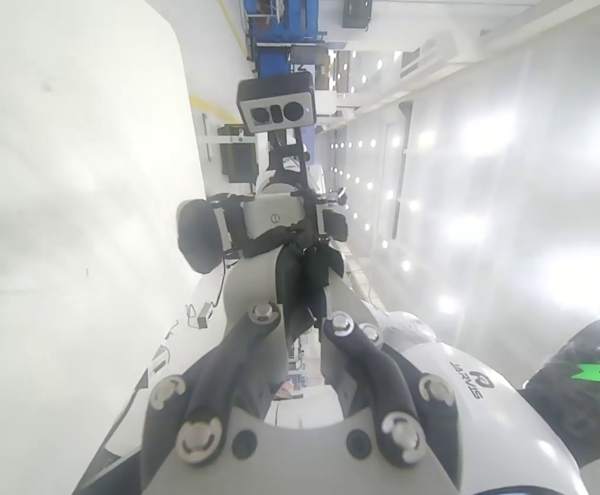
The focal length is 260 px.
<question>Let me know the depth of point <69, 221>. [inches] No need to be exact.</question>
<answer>Around 13 inches</answer>
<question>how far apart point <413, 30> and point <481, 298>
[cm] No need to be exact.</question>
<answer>Around 503 centimeters</answer>
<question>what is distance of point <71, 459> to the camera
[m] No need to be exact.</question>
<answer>Around 0.31 meters</answer>
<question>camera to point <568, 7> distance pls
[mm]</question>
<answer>Around 3520 millimeters</answer>
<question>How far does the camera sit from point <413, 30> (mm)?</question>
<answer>Around 4889 millimeters</answer>
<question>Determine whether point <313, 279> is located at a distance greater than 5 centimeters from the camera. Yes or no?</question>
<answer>Yes</answer>
